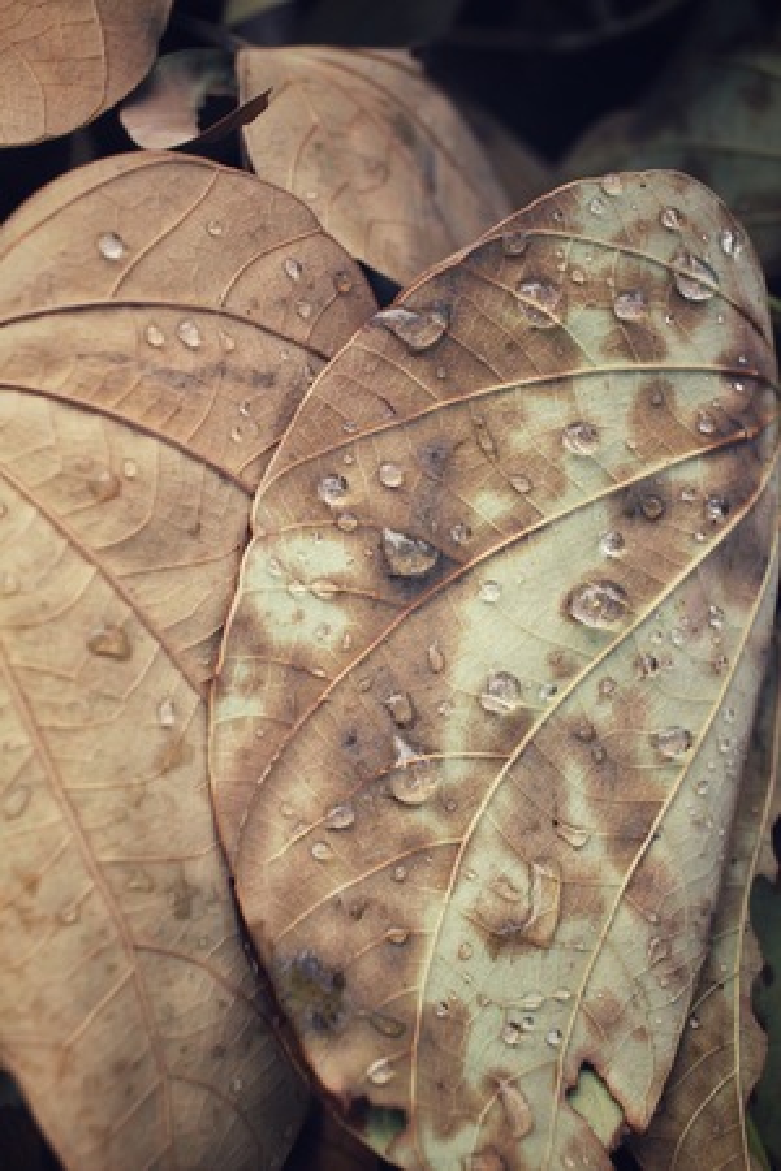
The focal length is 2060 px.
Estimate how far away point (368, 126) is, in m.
0.214
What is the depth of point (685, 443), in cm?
19.5
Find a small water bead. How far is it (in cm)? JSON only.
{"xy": [415, 323], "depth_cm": 18.6}
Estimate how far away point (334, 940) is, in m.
0.177
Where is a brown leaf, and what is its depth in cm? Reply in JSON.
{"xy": [370, 152], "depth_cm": 21.2}
